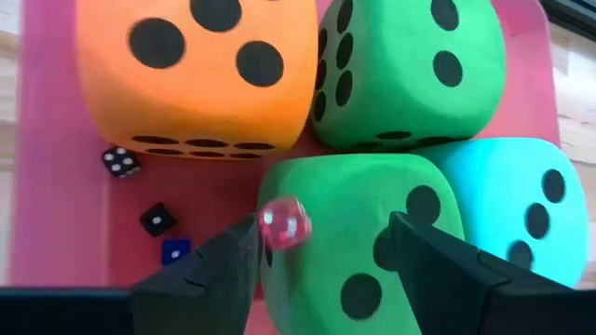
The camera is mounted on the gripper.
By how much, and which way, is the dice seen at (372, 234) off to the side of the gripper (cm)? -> 1.7 centimetres right
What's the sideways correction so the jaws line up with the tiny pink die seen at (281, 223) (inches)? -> 0.6 inches left
